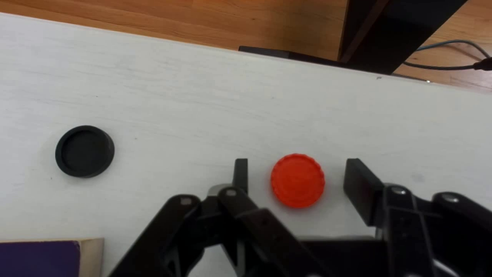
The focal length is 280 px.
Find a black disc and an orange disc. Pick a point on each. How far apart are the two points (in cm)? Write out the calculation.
Black disc: pixel (84, 152), depth ≈ 16.9 cm
Orange disc: pixel (298, 175), depth ≈ 16.8 cm
Gap across the image ≈ 12.8 cm
Depth gap = 16.9 - 16.8 = 0.1 cm
Total distance = sqrt(gap across the image^2 + depth gap^2) = sqrt(12.8^2 + 0.1^2) = 12.8 cm
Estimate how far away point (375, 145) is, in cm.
17.8
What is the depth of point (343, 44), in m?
0.76
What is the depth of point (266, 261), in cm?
8.1
